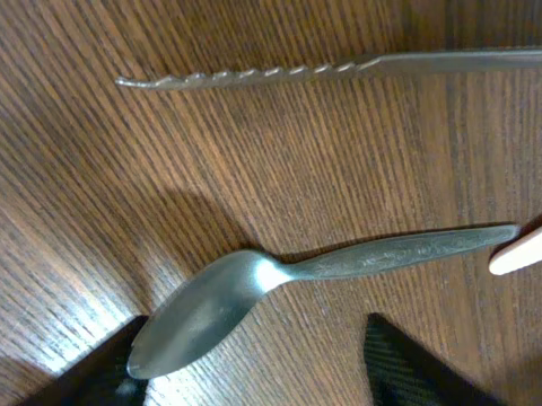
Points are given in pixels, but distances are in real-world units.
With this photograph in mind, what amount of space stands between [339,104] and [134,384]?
82 mm

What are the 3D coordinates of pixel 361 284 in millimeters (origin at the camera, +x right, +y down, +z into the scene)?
(30, 27, 122)

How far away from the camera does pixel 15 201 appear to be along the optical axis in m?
0.078

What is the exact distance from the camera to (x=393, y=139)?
103mm

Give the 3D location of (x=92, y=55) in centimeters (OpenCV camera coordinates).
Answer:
(-3.6, -3.0, 7.2)

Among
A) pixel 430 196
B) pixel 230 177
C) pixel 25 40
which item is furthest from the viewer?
pixel 430 196

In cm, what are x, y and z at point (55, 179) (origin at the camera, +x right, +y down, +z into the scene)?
(-4.7, -0.5, 7.9)

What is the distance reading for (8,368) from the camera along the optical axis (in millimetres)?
93

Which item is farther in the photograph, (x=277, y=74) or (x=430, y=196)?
(x=430, y=196)

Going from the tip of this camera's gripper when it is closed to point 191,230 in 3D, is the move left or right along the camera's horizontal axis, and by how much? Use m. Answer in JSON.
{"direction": "left", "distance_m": 0.017}

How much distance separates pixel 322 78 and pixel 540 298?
14.3 cm

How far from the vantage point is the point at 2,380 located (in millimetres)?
94

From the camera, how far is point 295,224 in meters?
0.104

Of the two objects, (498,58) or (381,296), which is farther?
(381,296)

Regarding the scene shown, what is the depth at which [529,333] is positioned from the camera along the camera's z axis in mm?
168

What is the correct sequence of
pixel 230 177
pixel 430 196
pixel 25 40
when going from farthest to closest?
1. pixel 430 196
2. pixel 230 177
3. pixel 25 40

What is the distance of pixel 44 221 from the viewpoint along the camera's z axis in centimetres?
8.2

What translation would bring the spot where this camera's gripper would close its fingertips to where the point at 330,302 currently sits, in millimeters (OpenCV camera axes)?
(23, -1, 25)

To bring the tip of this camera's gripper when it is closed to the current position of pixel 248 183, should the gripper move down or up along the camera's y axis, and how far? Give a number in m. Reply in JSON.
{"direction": "up", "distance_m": 0.039}

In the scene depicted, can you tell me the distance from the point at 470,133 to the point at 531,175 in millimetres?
35

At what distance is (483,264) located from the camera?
0.137m

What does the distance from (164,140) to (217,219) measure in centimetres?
2.4

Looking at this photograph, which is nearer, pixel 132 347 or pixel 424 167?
pixel 132 347

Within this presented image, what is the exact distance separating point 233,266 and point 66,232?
4.2 centimetres

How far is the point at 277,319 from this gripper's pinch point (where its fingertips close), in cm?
2.2

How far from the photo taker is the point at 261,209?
98 millimetres

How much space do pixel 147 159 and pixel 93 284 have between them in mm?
36
